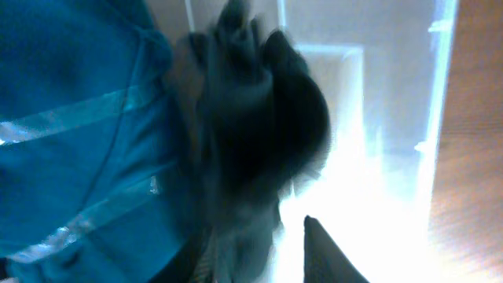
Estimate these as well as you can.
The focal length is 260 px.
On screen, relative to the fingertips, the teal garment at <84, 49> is higher.
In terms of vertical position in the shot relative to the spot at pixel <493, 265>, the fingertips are further up.
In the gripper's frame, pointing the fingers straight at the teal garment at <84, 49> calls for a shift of 0.084 m to the left and 0.060 m up.
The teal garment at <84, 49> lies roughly 0.121 m from the fingertips.
